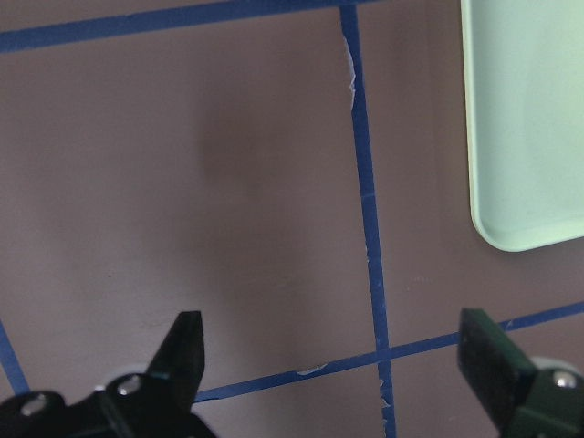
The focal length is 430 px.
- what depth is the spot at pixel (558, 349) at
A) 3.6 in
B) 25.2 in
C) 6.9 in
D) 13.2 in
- D
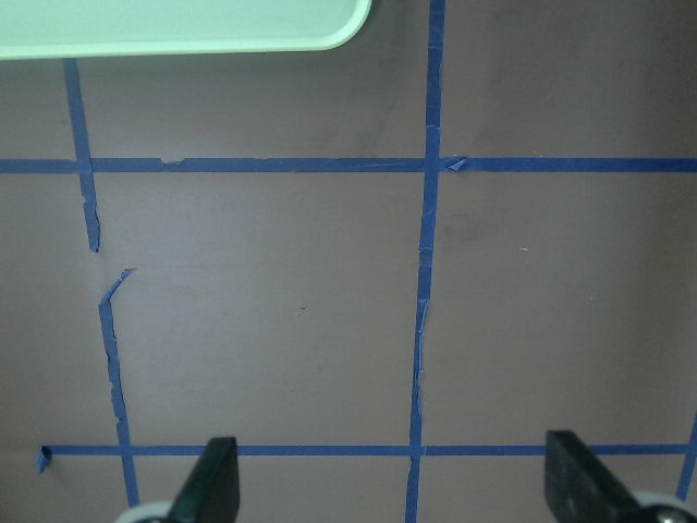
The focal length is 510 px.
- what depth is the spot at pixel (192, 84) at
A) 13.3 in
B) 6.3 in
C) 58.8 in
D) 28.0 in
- A
